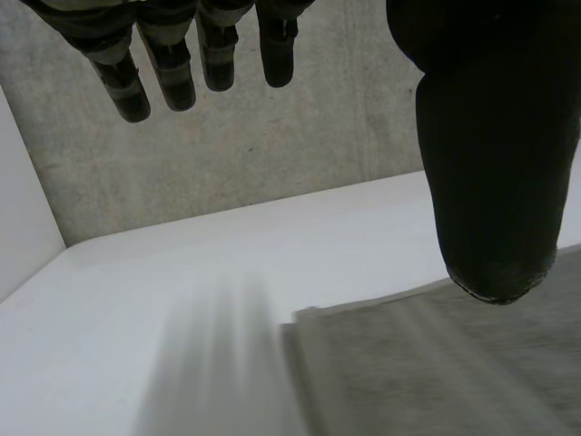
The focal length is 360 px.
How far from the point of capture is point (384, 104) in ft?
2.141

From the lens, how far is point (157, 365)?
0.891ft

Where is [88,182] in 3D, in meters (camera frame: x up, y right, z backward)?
(0.068, -0.352, -0.615)

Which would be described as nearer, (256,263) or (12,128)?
(256,263)

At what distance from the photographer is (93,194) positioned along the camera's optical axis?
622 mm

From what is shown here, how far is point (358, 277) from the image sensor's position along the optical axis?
0.361m

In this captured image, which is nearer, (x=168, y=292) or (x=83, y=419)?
(x=83, y=419)

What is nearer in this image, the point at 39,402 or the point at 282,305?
the point at 39,402

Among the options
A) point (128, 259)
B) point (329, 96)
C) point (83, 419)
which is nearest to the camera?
point (83, 419)

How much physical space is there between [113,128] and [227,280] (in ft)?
1.242

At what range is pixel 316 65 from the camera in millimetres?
615

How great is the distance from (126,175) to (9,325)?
12.23 inches

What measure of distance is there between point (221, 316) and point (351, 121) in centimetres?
46.0

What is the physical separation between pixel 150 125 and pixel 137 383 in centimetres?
46.4

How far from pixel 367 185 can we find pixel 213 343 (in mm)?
460

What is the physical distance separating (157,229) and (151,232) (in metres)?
0.019

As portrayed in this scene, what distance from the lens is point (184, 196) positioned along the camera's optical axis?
0.647 m

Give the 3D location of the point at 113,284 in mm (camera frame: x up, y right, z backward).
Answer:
(-77, -215, -426)

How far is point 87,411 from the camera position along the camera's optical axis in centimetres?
23.6

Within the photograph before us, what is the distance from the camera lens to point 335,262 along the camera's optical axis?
398mm

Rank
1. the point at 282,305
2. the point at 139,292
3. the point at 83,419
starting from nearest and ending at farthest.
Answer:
1. the point at 83,419
2. the point at 282,305
3. the point at 139,292

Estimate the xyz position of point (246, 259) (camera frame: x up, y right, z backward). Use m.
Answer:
(-0.047, -0.055, -0.438)

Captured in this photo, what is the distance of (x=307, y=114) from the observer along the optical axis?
25.09 inches
